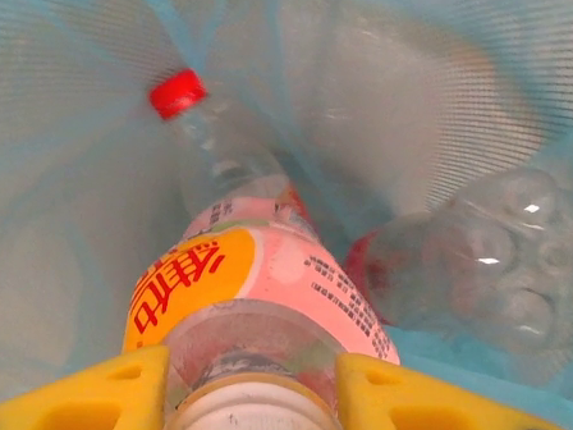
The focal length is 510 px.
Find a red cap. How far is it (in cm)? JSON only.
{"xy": [180, 91], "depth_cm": 26.3}
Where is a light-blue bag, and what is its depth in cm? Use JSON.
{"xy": [420, 37], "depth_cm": 23.9}
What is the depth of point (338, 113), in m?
0.275
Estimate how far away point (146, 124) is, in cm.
26.8
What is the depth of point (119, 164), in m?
0.257
